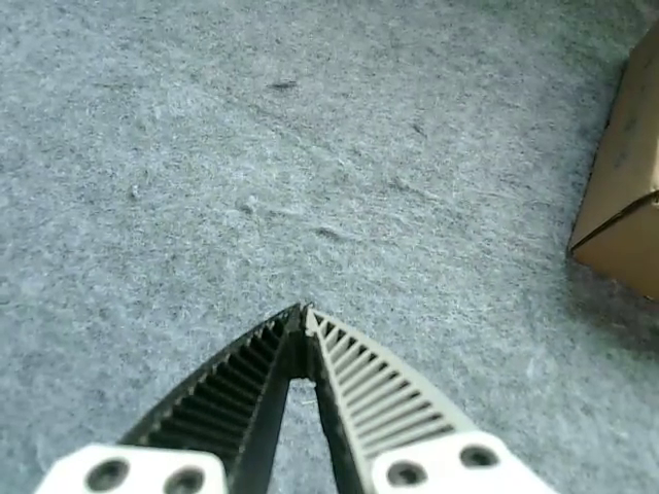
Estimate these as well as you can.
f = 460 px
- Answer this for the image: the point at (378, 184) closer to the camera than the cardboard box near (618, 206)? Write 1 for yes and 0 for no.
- 0
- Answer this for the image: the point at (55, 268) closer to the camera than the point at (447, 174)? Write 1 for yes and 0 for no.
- 1
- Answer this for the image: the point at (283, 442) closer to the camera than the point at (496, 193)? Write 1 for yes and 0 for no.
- 1
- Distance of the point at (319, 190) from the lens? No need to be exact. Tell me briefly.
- Approximately 0.20 metres.
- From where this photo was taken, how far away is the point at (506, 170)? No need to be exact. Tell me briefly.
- Close to 0.22 metres.
